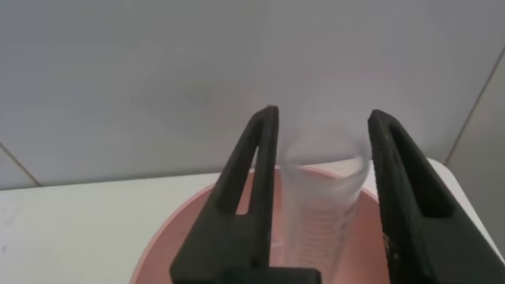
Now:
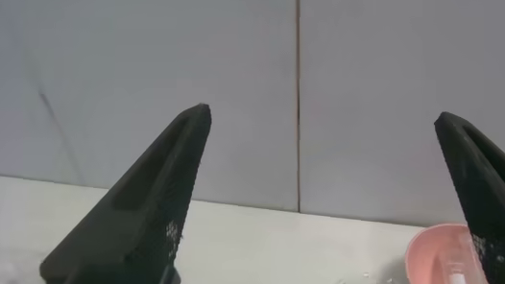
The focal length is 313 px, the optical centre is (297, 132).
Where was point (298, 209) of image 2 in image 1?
[36, 184]
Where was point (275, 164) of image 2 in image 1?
out of view
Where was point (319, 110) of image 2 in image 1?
out of view
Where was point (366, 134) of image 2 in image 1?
[53, 7]
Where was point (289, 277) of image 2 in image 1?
out of view
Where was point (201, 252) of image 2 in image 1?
out of view
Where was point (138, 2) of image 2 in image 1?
out of view
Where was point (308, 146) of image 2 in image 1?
out of view
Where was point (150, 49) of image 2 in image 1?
out of view
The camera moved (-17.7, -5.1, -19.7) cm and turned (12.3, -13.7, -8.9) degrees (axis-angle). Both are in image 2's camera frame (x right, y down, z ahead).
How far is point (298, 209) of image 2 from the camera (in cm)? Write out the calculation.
Match in image 1: (36, 184)
Lens distortion: small
Without the rotation = (36, 184) rotated by (-12.3, 13.7, 8.9) degrees = (127, 211)
Disparity in x = 127 - 298 = -171 px
Pixels from centre = 127 - 297 = -170 px
Depth = (focal length * move right - pixels from centre * move ahead) / disparity = (313 * (-17.7) - (-170) * (-19.7)) / (-171) = (-5540.1 - 3349) / (-171) = -8889.1 / (-171) = 52.0 cm
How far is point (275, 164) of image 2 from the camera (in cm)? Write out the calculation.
Match in image 1: out of view, so can't triangulate
Depth by eye ~ 47.0 cm
